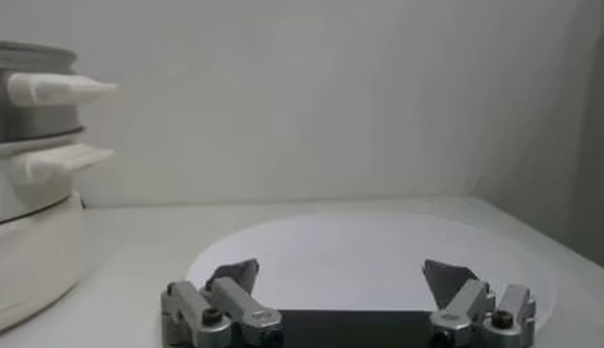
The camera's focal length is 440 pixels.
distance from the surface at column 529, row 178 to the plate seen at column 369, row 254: 16.8 inches.
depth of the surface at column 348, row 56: 27.2 inches.
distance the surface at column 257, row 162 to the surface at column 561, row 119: 20.9 inches.
